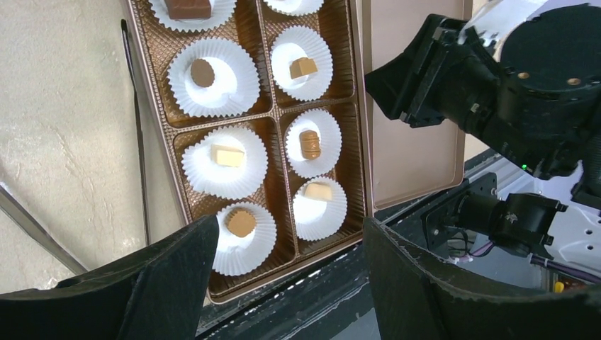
Prompt: How much farther away does pixel 318,66 sit than pixel 251,66? No need to be exact.
Response: 5cm, approximately.

Prompt: Report the point-to-point distance between pixel 318,66 and pixel 53,111. No need to be exact.
Response: About 24cm.

Prompt: How far from the camera would you say pixel 53,111 is? No need to be exact.
Response: Maybe 24cm.

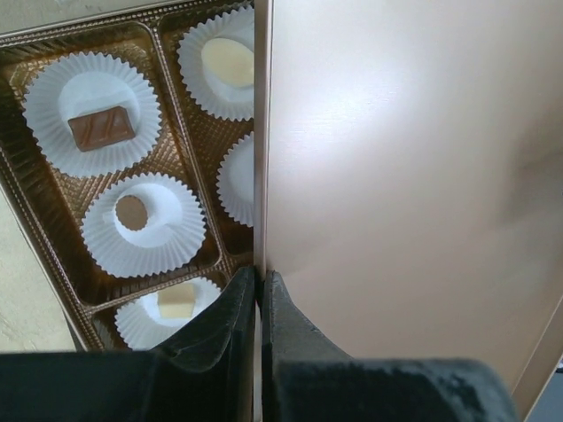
Prompt: How much farther away does pixel 556,386 sit than pixel 308,152? No need to be exact.
Response: 39cm, approximately.

Prompt: Report the point-to-point distance between pixel 287,60 and pixel 448,46. No need to be exact.
Response: About 6cm.

Prompt: How far from the camera would you say pixel 114,231 is? No need to be exact.
Response: Maybe 26cm.

